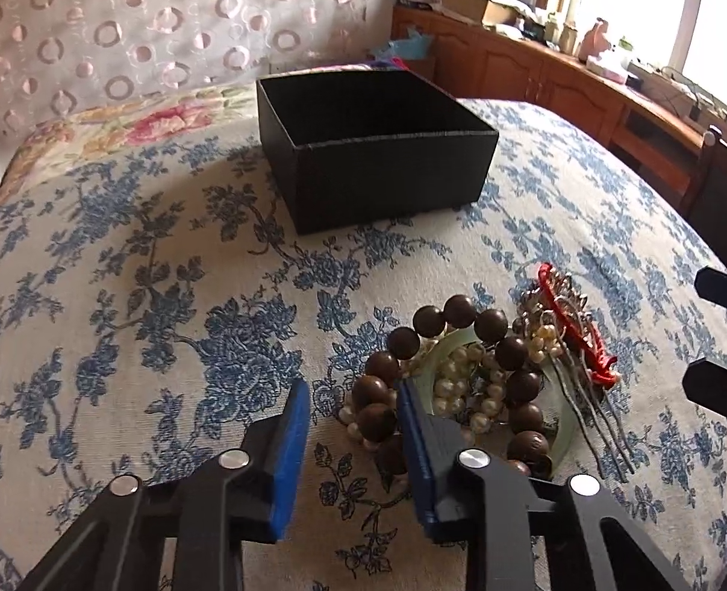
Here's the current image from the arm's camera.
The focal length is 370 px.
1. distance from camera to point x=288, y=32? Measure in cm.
162.7 centimeters
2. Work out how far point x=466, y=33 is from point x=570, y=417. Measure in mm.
1855 millimeters
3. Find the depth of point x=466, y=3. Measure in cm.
132.0 centimeters
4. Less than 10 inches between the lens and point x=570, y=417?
Yep
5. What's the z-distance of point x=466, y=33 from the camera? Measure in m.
1.396 meters
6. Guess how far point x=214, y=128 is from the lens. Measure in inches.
11.6 inches
